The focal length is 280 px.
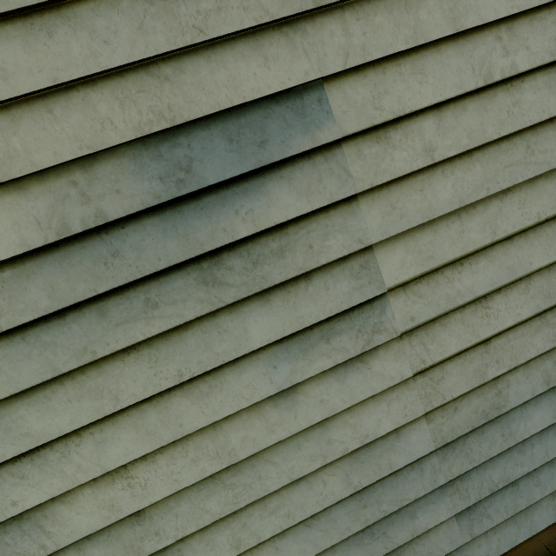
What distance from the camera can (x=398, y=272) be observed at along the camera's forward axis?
4.54ft

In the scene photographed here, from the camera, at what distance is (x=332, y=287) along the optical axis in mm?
1334

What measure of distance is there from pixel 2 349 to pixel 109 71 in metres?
1.17

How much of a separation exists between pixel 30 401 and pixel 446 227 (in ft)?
6.73

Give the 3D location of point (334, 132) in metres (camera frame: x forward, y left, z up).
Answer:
(1.22, -0.25, 0.64)

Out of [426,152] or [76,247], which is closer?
[76,247]

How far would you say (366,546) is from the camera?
1.60 m

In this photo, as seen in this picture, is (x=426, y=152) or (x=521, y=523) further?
(x=521, y=523)

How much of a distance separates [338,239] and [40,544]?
1929 mm

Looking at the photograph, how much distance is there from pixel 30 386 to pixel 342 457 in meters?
1.50

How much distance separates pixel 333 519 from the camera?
154cm

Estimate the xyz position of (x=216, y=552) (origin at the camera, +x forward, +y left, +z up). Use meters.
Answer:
(1.42, 0.31, -1.41)

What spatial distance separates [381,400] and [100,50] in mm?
1972

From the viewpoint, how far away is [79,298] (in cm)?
113

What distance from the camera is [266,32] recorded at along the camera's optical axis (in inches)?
44.4

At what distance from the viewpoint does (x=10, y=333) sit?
1.12m

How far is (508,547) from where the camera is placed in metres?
1.82

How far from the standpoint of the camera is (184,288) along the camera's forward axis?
3.96ft

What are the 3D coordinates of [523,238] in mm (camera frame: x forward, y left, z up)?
(1503, -1327, 214)

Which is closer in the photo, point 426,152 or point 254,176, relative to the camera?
point 254,176

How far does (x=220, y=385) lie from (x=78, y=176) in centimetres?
105
